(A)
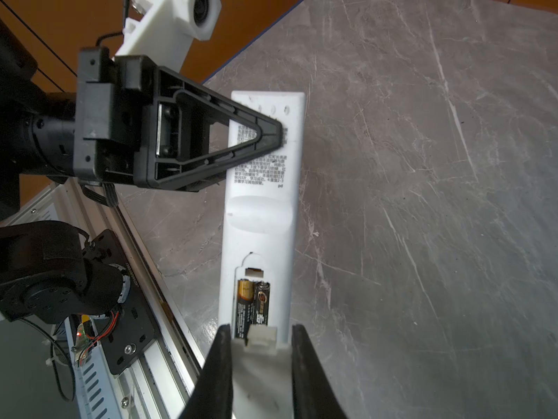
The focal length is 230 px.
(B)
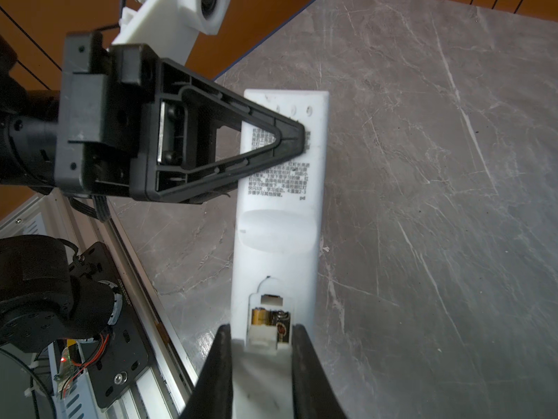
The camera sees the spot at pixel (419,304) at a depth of 9.9 inches.
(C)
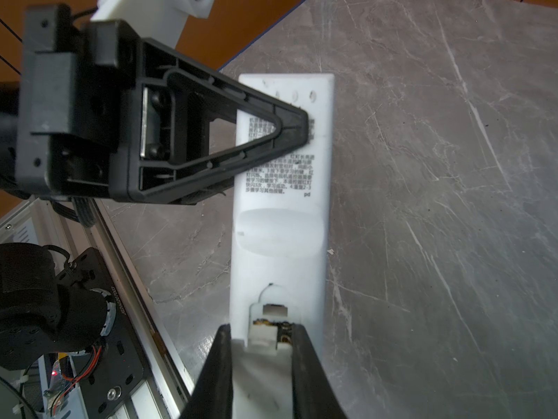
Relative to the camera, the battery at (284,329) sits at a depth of 3.6 inches.
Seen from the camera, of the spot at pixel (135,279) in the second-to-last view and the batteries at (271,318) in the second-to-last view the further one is the spot at pixel (135,279) in the second-to-last view.
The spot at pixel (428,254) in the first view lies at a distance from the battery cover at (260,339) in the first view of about 10.2 inches.
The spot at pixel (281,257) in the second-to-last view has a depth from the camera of 5.0 inches.
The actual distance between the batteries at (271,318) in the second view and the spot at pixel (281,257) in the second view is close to 1.2 inches.
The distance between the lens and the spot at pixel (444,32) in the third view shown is 15.6 inches.
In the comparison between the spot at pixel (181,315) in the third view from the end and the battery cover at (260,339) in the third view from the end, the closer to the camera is the battery cover at (260,339) in the third view from the end.
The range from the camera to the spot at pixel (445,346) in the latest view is 8.8 inches.
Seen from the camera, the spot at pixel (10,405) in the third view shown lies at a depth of 10.3 inches.
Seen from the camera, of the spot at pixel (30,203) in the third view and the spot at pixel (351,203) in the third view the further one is the spot at pixel (30,203) in the third view.
